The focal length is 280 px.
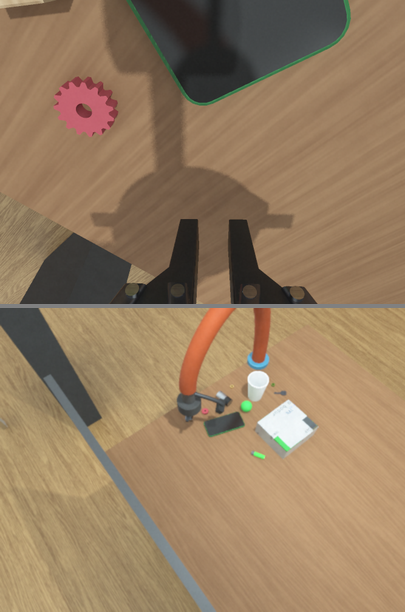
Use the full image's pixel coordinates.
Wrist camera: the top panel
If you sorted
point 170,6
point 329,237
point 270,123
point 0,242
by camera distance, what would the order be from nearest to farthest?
point 170,6 → point 270,123 → point 329,237 → point 0,242

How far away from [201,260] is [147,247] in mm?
39

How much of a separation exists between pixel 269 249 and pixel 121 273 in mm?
976

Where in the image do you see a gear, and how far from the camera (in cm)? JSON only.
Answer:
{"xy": [89, 97], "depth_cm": 12.6}

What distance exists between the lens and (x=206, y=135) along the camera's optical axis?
0.470 ft

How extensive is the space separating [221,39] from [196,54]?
0.01m

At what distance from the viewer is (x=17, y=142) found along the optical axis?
149mm

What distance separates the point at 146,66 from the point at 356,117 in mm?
100

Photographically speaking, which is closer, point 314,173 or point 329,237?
point 314,173

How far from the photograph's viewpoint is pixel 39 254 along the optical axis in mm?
1486

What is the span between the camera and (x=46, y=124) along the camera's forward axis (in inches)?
5.61

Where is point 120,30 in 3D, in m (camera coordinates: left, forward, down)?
(0.034, 0.117, -0.050)

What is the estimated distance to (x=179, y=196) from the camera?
16.7cm

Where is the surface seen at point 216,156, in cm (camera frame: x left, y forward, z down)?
(-0.7, 15.0, 0.2)

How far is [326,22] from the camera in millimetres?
105

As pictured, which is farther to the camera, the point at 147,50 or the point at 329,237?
the point at 329,237

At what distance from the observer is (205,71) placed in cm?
11.7

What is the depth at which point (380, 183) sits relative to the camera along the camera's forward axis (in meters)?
0.16
